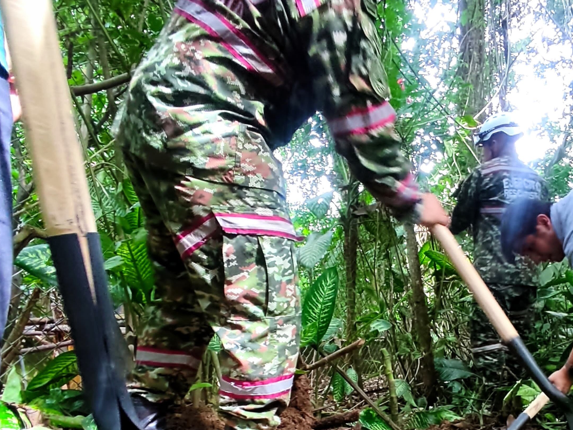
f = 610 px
### Estimate depth: the soldier wearing white helmet @ 485,238. In m, please. No need to be exact. Use a full sentence.
The soldier wearing white helmet @ 485,238 is at a depth of 3.3 m.

### Estimate depth: point 273,314. In m, please. No need to be exact. Use a full sentence.
Point 273,314 is at a depth of 2.1 m.

### Estimate depth: point 459,124. In m, please. No need to be exact. Use a full sentence.
Point 459,124 is at a depth of 3.4 m.

### Estimate depth: point 247,22. In m, please. No need to be exact. Use a full sentence.
Point 247,22 is at a depth of 2.1 m.

